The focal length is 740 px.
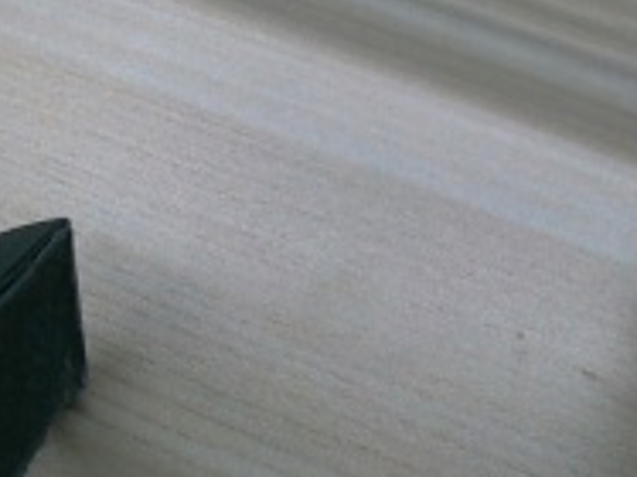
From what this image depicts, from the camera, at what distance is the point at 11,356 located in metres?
0.072

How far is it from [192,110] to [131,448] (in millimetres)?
53

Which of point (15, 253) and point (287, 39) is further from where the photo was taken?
point (287, 39)

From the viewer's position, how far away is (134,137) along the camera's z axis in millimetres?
118

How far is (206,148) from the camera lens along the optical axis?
117 mm

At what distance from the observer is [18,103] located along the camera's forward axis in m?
0.122

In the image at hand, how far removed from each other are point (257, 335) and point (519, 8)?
74 mm

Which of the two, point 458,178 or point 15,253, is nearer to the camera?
point 15,253

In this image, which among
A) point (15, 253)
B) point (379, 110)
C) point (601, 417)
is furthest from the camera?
point (379, 110)

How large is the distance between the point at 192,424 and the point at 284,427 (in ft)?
0.040

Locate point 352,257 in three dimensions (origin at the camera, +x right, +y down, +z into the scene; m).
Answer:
(0.005, 0.003, 0.108)

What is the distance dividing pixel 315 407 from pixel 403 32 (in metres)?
0.066

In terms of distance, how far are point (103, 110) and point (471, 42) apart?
6.3cm

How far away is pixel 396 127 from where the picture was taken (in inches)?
4.65

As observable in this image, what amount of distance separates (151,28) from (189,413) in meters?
0.067

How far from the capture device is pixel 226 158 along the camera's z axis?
0.381ft

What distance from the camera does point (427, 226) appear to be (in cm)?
11.0

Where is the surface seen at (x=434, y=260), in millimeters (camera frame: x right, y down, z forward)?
(17, 3, 108)

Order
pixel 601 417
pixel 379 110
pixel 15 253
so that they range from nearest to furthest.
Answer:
1. pixel 15 253
2. pixel 601 417
3. pixel 379 110

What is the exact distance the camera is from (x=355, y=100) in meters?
0.121

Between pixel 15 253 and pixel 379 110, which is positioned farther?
pixel 379 110

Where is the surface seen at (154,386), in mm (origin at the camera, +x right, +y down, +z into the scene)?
(-22, 20, 101)

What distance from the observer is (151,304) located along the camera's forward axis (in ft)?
0.347
